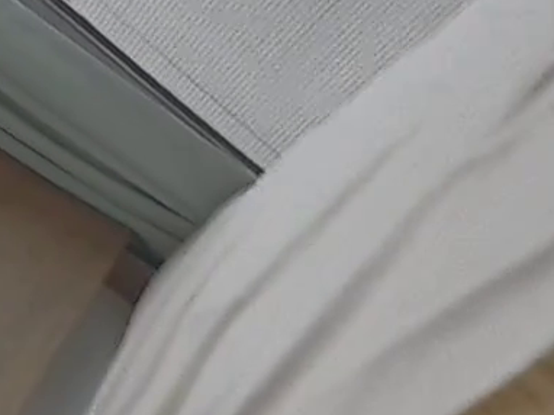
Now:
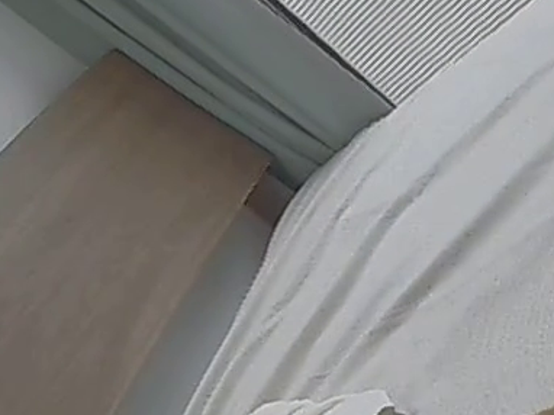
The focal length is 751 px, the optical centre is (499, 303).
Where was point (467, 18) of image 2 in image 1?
[335, 78]
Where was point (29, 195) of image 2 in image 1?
out of view
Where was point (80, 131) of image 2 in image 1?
out of view
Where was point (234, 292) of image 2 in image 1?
[90, 388]
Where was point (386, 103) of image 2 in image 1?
[250, 174]
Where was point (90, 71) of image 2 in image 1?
out of view
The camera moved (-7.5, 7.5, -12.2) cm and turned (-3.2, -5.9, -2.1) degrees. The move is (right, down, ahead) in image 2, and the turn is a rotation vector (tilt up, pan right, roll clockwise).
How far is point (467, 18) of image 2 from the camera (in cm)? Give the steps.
Match in image 1: (335, 78)
Lens distortion: too large to triangulate
Depth ≈ 131.5 cm
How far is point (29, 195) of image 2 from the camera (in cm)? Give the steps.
Match in image 1: out of view, so can't triangulate
Depth ≈ 109.5 cm
